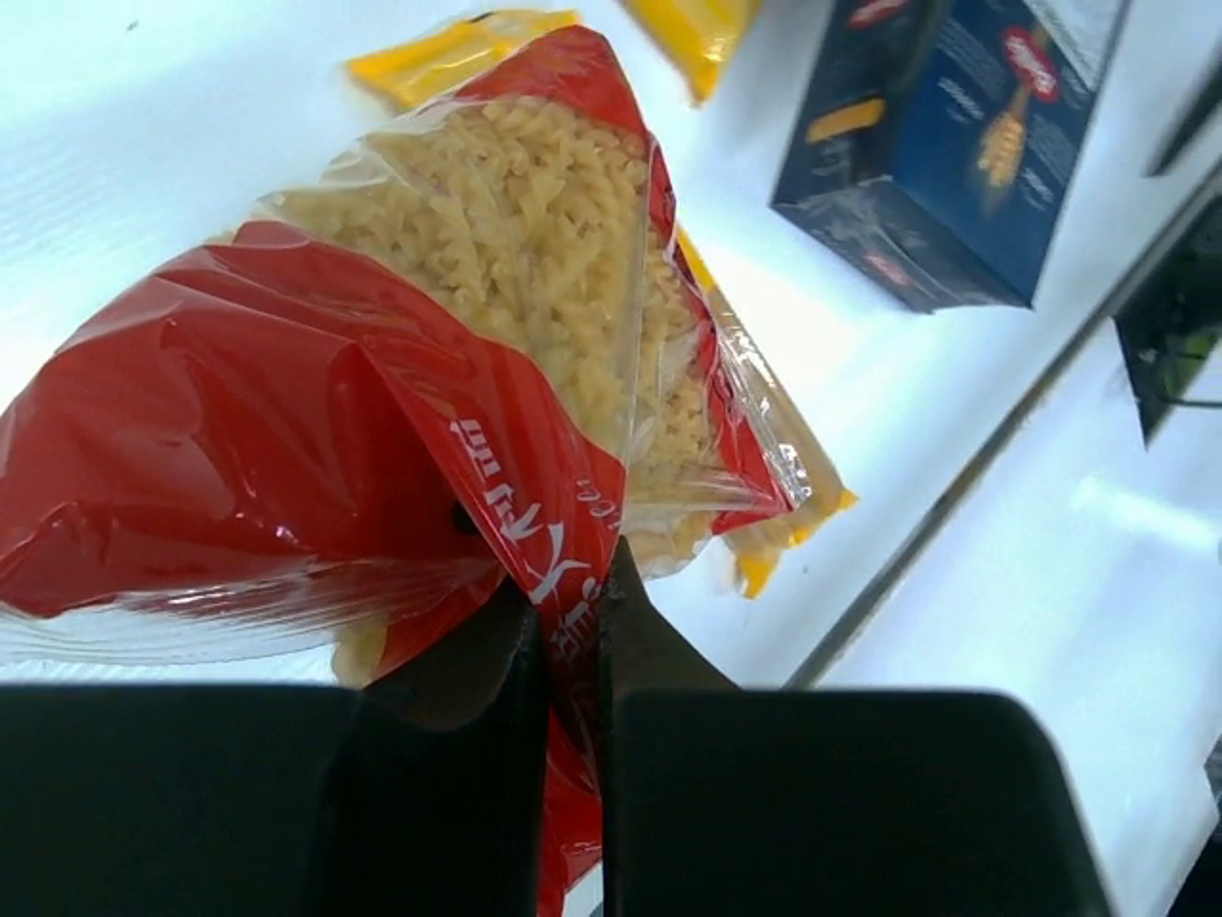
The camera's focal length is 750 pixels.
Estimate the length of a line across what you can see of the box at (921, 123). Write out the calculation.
Real size ≈ 14.8 cm
Opposite edges: (811, 89), (1071, 171)
Apparent size = √((1071 - 811)² + (171 - 89)²) = 273 px
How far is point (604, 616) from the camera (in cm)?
10.2
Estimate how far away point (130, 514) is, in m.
0.107
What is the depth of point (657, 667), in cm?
8.3
